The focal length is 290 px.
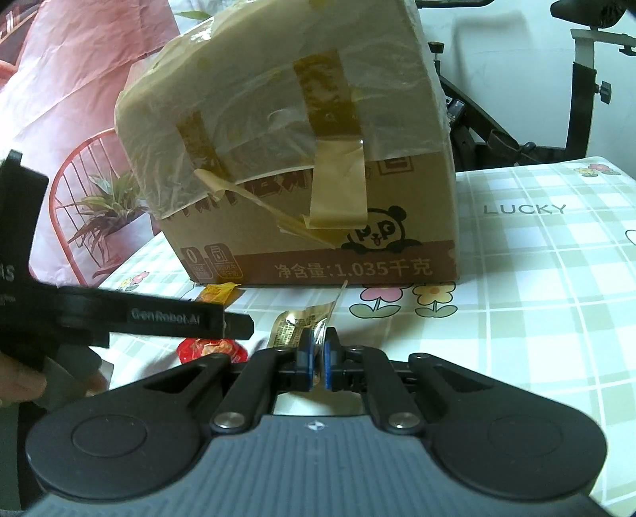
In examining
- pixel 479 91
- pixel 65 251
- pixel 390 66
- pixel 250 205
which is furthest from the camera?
pixel 479 91

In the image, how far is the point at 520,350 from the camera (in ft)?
0.415

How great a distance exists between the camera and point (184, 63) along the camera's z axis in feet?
0.511

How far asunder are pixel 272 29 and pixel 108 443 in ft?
0.623

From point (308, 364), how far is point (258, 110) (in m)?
0.151

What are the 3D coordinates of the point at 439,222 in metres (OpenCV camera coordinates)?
(0.075, -0.024, 0.169)

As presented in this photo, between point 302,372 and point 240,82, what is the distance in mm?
168

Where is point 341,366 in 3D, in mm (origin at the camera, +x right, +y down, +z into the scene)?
(9, 35, 96)

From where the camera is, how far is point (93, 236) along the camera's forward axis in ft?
1.967

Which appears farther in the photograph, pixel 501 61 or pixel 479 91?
pixel 479 91

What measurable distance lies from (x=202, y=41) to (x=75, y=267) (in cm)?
73.5

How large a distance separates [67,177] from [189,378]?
2.487 ft

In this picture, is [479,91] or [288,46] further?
[479,91]

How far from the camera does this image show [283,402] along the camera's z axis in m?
0.158

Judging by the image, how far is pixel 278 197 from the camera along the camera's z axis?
0.667ft

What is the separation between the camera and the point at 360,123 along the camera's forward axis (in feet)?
0.492

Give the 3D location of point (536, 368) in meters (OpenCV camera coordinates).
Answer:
(0.112, 0.054, 0.113)

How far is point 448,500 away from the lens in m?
0.032

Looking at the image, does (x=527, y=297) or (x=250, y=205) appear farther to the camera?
(x=250, y=205)

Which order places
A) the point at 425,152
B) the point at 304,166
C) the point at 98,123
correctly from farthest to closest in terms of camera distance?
the point at 98,123, the point at 304,166, the point at 425,152

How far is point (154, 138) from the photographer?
213 mm

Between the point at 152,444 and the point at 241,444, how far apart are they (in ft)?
0.060

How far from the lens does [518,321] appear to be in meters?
0.141
